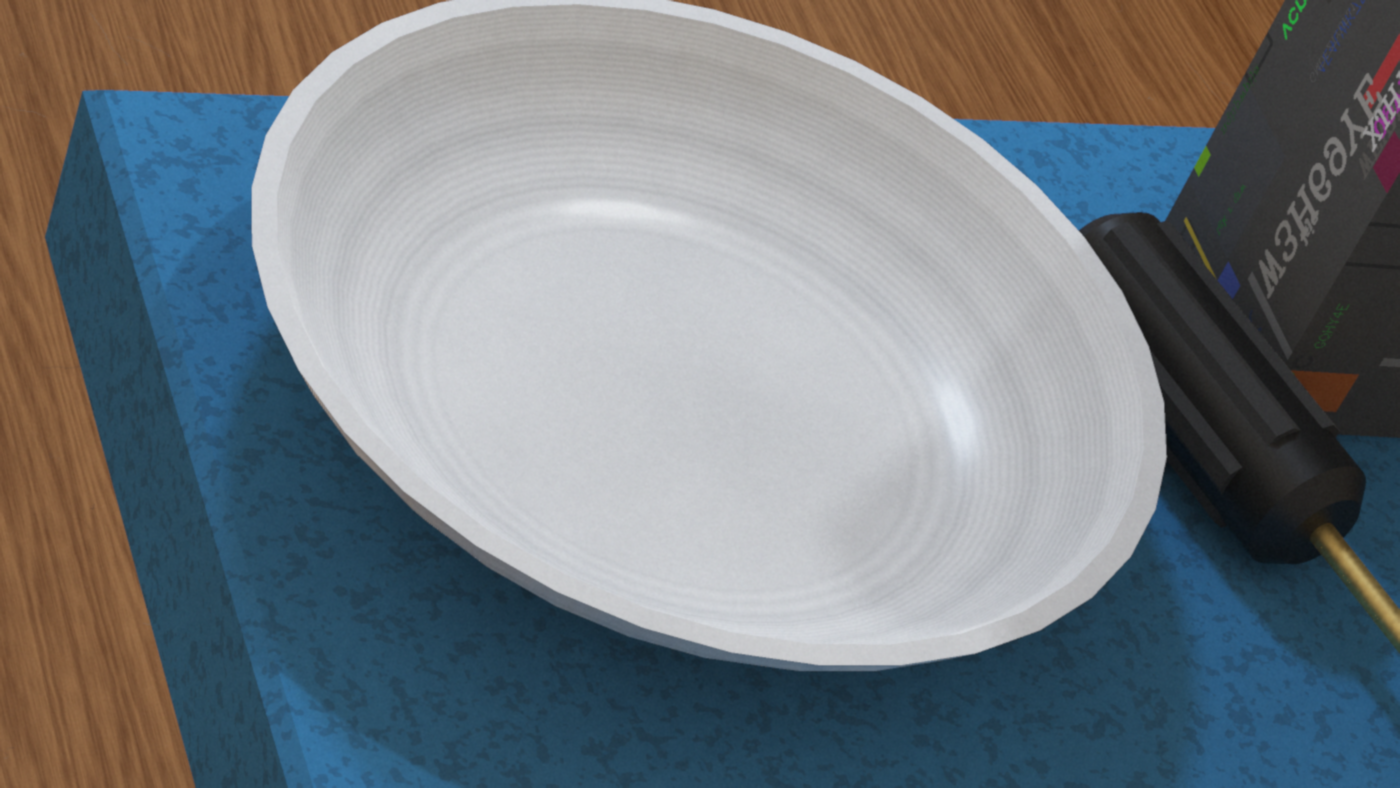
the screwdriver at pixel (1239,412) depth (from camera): 44.2 cm
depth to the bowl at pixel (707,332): 43.9 cm
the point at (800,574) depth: 41.3 cm
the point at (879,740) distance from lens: 40.3 cm
